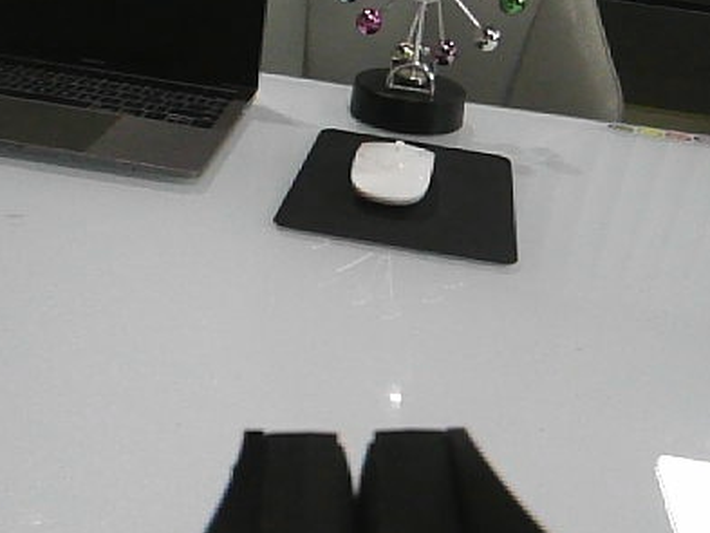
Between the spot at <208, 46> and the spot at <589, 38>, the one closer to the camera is the spot at <208, 46>.
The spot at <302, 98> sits 84 centimetres from the camera.
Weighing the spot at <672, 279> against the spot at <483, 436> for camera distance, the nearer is the spot at <483, 436>.
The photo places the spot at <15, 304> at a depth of 47 centimetres.
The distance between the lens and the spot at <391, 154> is 66 centimetres.
